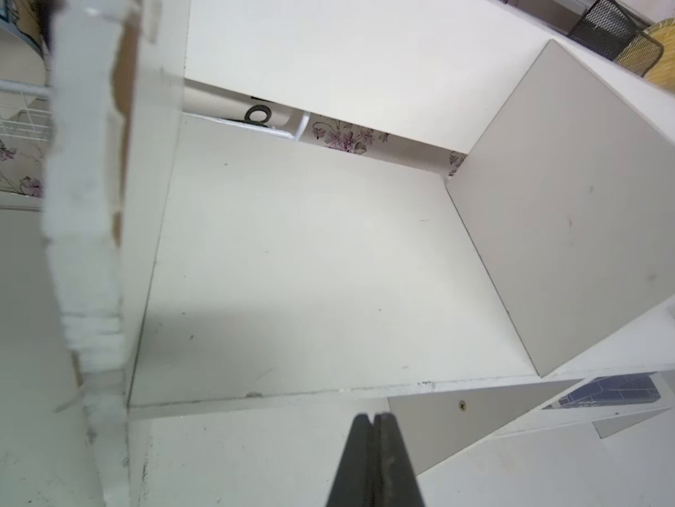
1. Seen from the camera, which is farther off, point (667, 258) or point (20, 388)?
point (20, 388)
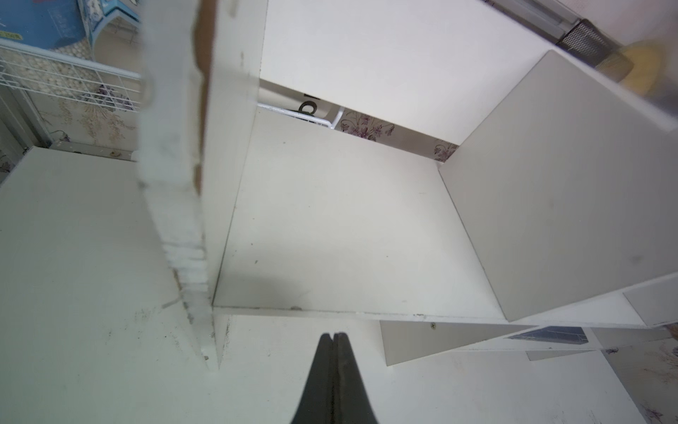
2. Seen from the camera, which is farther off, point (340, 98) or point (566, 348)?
point (566, 348)
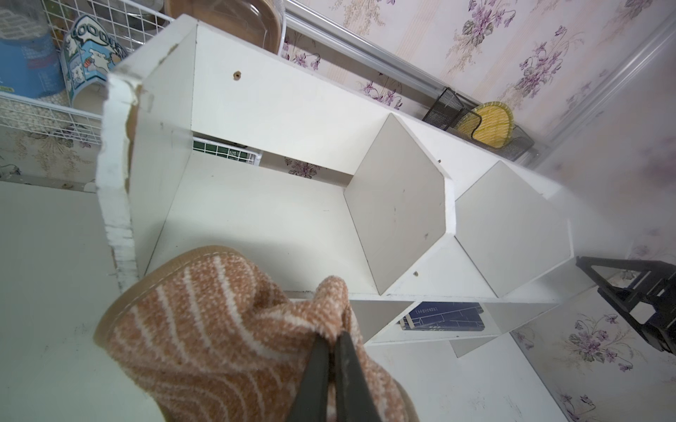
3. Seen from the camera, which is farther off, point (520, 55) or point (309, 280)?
point (520, 55)
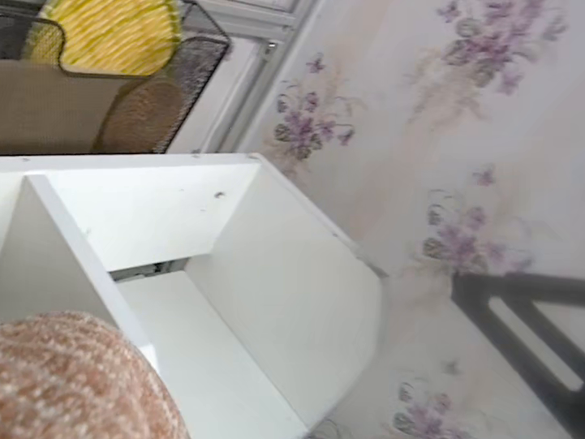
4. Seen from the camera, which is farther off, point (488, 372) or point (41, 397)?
point (488, 372)
